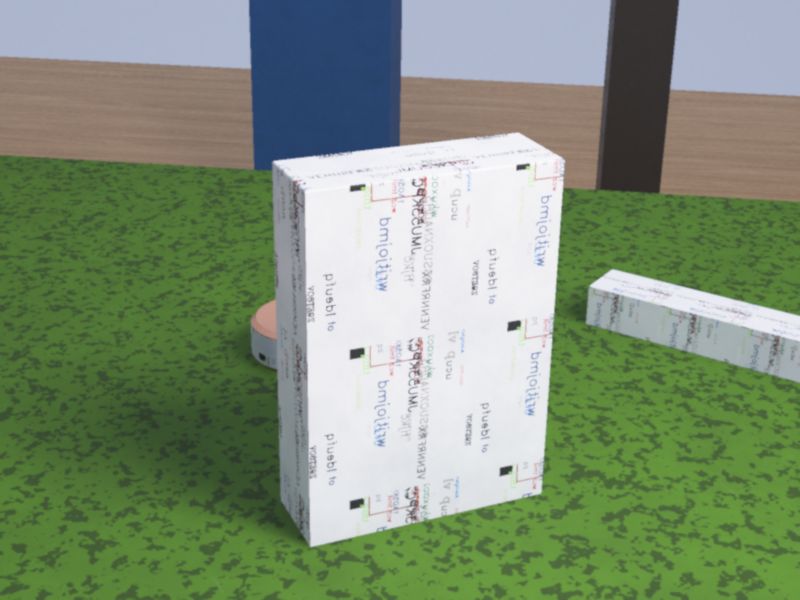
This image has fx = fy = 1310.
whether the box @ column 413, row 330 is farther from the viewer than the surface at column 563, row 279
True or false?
False

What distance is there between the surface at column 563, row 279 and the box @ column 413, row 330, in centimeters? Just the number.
45.7

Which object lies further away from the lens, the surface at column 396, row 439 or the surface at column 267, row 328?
surface at column 267, row 328

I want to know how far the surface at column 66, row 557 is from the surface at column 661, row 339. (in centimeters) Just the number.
52.8

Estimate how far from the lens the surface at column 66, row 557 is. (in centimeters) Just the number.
81.1

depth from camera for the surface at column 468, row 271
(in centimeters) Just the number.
79.2

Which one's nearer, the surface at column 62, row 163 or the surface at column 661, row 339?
surface at column 661, row 339

